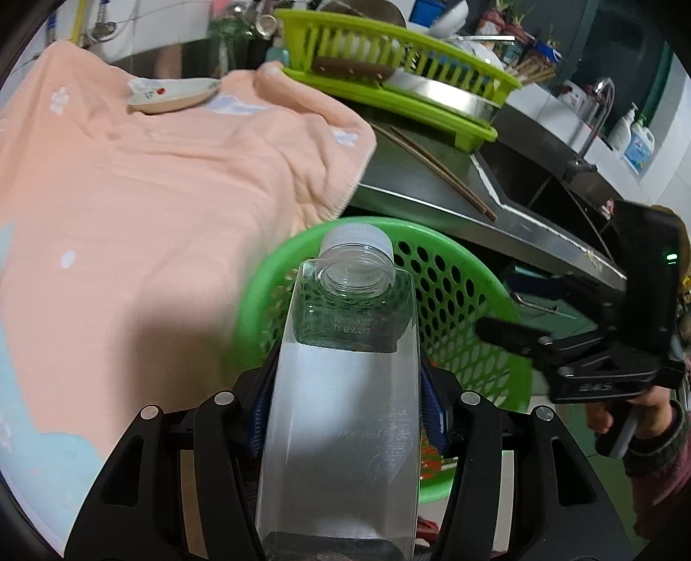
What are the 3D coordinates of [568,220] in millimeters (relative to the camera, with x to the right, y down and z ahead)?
(618, -162, 537)

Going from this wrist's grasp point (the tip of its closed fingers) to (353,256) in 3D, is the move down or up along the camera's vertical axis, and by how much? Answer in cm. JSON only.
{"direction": "up", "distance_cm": 4.5}

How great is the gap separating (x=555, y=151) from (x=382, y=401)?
92.3 cm

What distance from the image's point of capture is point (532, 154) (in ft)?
1.995

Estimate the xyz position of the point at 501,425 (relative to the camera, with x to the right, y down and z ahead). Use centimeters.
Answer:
(4.5, 4.3, 6.0)

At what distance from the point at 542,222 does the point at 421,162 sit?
0.222 meters

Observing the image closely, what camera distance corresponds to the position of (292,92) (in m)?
0.324

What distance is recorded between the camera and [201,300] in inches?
5.72

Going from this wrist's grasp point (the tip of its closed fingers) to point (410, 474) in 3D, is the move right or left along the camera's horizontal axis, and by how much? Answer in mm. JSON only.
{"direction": "right", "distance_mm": 20}

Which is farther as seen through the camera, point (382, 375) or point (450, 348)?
point (450, 348)

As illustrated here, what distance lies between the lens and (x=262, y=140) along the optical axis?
22.8cm

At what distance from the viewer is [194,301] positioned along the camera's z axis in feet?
0.467

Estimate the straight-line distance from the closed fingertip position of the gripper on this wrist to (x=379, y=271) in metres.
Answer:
0.042

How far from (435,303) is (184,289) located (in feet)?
0.943

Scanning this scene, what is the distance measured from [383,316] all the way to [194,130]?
327 millimetres

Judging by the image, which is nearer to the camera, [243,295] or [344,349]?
[344,349]

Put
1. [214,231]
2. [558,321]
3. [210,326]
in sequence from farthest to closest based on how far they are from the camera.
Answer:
1. [558,321]
2. [214,231]
3. [210,326]

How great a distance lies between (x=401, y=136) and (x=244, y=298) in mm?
344

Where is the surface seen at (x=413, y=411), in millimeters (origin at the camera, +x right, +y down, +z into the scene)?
(23, 45, 81)

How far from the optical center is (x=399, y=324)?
10.5 centimetres

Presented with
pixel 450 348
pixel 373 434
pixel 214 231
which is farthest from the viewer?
pixel 450 348

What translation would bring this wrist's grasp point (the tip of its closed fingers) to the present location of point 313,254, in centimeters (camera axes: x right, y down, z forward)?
(-3.3, -5.8, 12.7)

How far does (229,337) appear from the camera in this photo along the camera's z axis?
16.3 centimetres

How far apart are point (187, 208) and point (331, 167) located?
146mm

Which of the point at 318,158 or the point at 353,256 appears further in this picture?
the point at 318,158

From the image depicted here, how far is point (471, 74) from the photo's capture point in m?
0.293

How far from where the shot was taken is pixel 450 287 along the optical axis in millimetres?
307
